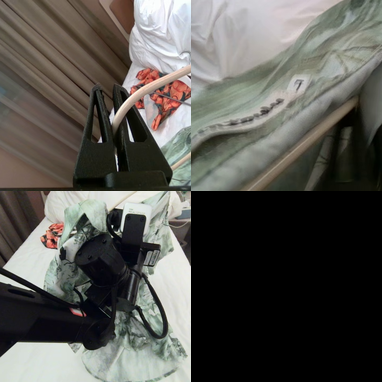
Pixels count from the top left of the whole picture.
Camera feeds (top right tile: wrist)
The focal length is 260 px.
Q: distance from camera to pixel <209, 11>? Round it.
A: 81 cm from the camera.
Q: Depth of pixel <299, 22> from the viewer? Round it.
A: 79 cm, roughly.
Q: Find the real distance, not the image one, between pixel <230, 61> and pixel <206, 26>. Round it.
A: Around 11 cm.
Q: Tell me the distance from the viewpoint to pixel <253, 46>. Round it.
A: It's 78 cm away.
